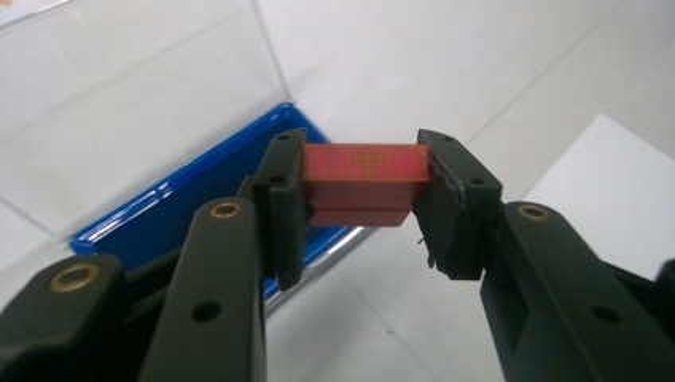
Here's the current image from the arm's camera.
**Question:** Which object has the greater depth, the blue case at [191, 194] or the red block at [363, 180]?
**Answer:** I think the blue case.

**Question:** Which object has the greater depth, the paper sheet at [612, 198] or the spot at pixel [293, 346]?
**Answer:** I think the paper sheet at [612, 198].

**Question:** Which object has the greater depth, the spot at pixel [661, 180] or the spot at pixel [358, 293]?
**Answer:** I think the spot at pixel [661, 180].

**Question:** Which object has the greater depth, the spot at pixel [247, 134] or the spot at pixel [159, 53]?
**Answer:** I think the spot at pixel [159, 53].

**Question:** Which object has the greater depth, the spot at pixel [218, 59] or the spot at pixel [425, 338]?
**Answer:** I think the spot at pixel [218, 59].

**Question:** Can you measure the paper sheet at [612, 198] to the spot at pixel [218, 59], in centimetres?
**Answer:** Best guess: 25.9 centimeters.

